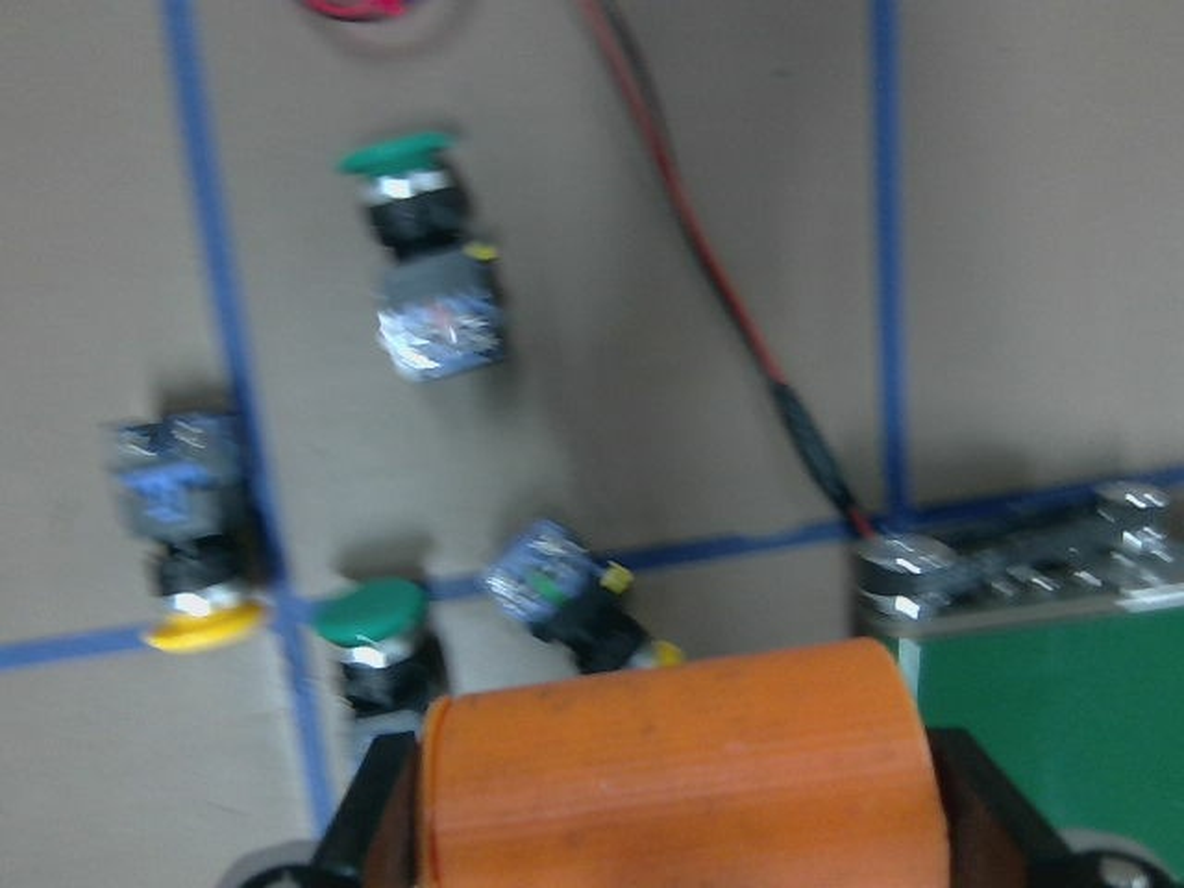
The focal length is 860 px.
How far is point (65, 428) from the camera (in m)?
0.30
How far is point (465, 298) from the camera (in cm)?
28.2
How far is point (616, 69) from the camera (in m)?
0.30
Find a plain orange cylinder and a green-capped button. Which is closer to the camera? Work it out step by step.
Plain orange cylinder: pixel (766, 768), depth: about 12.8 cm
Green-capped button: pixel (376, 611), depth: about 29.6 cm
Comparison: 12.8 < 29.6
Closer to the camera: plain orange cylinder
